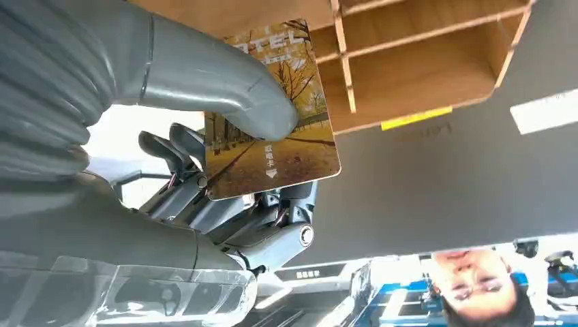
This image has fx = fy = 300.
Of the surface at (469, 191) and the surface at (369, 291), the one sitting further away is the surface at (369, 291).
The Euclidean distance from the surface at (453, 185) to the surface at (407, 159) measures 5.0 centimetres.
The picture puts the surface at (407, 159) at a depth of 31.0 centimetres.
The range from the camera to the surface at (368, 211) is 31.0 centimetres.
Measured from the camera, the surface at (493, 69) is 20.5 centimetres away.
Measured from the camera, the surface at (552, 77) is 27.4 centimetres away.
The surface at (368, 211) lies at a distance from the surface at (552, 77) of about 21.3 centimetres.
